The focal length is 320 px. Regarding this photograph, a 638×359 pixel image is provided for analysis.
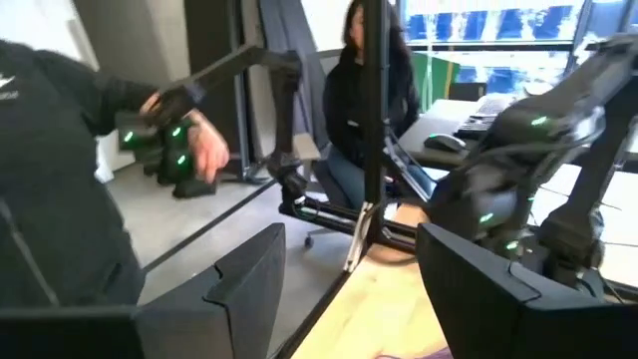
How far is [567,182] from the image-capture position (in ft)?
2.74

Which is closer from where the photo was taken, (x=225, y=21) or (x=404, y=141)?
(x=404, y=141)

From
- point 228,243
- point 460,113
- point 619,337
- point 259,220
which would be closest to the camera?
point 619,337

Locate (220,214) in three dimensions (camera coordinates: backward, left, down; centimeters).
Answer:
(-245.3, 79.3, 26.9)

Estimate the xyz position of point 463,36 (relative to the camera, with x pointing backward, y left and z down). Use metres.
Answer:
(-3.187, -1.373, -1.423)

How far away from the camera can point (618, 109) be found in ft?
1.47

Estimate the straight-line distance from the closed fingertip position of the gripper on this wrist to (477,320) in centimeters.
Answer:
4.6

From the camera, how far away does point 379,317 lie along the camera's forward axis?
1.894 ft

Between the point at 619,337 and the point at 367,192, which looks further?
the point at 367,192

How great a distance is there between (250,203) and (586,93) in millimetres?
2393

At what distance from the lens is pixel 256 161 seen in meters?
3.01

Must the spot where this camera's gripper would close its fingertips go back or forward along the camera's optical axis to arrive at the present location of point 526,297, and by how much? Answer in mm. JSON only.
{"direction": "back", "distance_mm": 50}

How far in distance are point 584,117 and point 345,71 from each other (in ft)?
3.42

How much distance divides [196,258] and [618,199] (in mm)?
2011

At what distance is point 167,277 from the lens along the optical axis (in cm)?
188.0

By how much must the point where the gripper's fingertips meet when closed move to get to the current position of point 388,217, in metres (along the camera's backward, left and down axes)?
(-0.714, -0.151, 0.079)

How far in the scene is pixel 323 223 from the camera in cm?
83.2

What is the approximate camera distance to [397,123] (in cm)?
136.1

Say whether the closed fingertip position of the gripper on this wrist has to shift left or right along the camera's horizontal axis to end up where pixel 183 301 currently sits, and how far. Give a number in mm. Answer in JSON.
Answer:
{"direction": "left", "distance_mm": 36}

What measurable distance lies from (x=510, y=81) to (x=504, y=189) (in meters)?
3.38

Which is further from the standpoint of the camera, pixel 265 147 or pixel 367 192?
pixel 265 147

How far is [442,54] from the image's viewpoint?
3358 mm

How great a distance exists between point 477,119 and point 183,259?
1.82 metres

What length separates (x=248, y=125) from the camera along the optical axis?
2839 mm

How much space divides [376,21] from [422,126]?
727mm

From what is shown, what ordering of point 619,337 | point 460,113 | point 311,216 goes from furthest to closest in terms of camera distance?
point 460,113, point 311,216, point 619,337

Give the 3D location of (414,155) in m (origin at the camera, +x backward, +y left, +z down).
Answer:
(-1.006, -0.278, -0.076)
